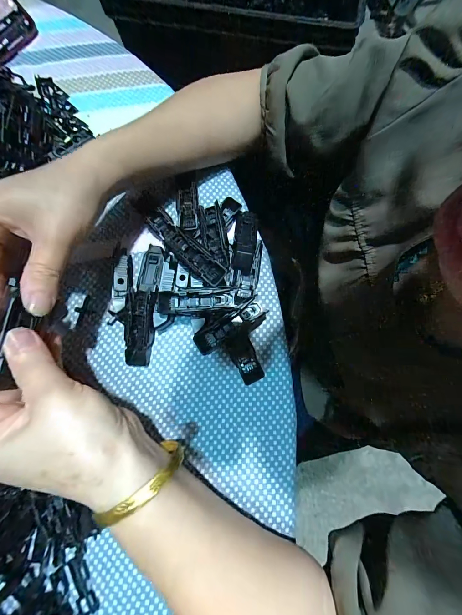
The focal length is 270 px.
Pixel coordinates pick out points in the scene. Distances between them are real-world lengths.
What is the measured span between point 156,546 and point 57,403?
0.096 meters

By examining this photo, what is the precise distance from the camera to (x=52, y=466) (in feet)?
0.502

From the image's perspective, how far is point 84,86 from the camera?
304 millimetres

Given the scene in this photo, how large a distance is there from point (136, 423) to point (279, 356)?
0.419 feet

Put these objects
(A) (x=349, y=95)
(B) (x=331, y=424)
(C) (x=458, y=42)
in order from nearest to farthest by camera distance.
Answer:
(C) (x=458, y=42) < (A) (x=349, y=95) < (B) (x=331, y=424)

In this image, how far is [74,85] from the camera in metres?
0.305

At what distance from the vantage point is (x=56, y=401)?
0.158m

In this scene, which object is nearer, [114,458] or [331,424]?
[114,458]

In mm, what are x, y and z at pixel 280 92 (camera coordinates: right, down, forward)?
(48, -203, 229)

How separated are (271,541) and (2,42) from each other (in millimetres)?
571

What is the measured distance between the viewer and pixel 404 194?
7.84 inches

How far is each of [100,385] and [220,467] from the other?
12.5 centimetres

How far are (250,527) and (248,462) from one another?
0.137 feet

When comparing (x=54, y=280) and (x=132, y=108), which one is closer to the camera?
(x=54, y=280)

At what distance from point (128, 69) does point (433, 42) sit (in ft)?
1.063

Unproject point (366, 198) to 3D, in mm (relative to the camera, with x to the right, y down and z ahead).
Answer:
(121, -98, 224)

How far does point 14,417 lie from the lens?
16.4 cm

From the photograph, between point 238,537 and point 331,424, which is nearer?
point 238,537

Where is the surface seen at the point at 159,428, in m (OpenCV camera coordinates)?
(-0.059, 0.100, 0.254)

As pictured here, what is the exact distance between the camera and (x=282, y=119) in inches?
9.40

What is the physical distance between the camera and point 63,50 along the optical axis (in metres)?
0.316

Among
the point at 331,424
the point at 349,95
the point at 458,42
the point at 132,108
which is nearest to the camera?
the point at 458,42

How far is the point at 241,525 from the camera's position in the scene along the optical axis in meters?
0.210
